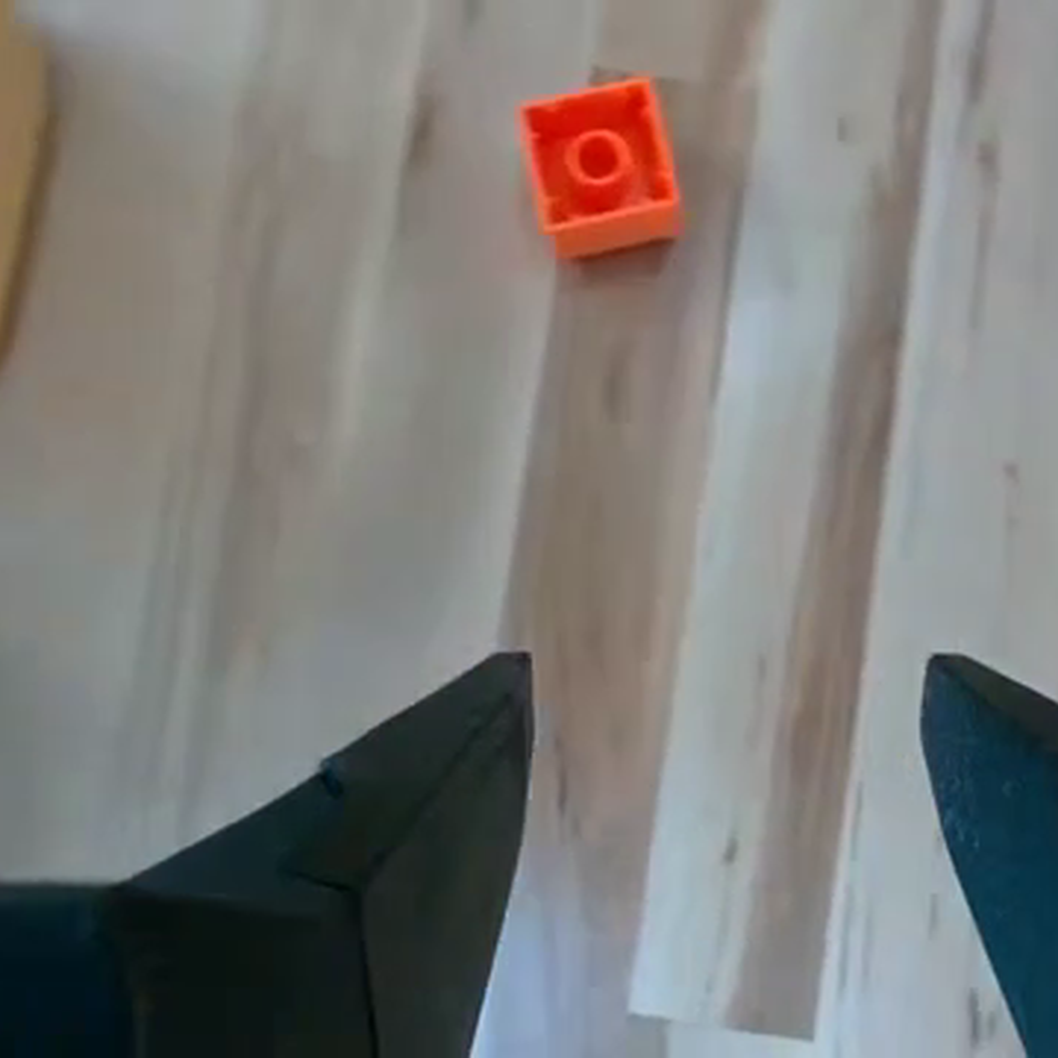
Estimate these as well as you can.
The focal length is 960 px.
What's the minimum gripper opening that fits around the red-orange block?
3.3 cm

